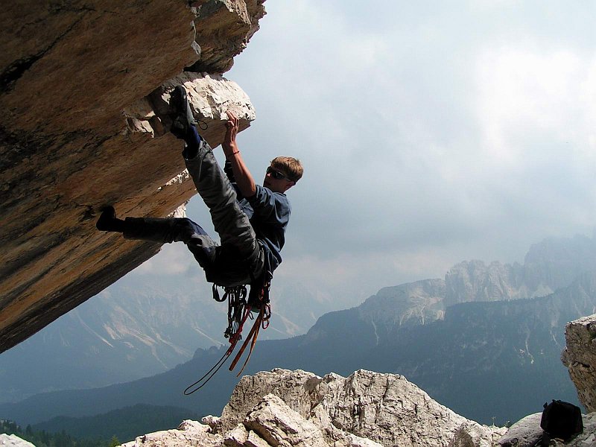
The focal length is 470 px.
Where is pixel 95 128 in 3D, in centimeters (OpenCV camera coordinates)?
(-199, -93, 459)

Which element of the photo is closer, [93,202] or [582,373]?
[93,202]

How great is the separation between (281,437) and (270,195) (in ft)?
18.5

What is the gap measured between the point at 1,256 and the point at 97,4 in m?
3.97

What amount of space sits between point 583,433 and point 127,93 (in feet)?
34.6

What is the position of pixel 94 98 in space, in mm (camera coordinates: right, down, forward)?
(-1800, -1102, 4133)

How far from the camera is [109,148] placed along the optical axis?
5.03m

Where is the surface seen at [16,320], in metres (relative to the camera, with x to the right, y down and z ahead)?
(-5.90, 2.04, 9.80)

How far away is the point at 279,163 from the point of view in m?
6.25

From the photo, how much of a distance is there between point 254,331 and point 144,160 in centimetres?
281

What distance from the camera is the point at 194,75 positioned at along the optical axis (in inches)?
216

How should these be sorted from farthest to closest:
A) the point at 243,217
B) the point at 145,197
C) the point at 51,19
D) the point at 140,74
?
the point at 145,197 → the point at 243,217 → the point at 140,74 → the point at 51,19

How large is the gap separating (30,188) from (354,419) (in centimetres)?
1043

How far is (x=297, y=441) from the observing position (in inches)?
365

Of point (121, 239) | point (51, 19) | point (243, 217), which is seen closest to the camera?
point (51, 19)

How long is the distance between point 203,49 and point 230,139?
1.05 m

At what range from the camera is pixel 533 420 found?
10.6m

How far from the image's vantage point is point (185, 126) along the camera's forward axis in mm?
4727

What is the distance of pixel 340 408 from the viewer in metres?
12.9

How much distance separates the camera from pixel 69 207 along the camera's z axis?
19.3ft

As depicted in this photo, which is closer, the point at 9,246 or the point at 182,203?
the point at 9,246

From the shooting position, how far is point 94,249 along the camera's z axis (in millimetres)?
8289
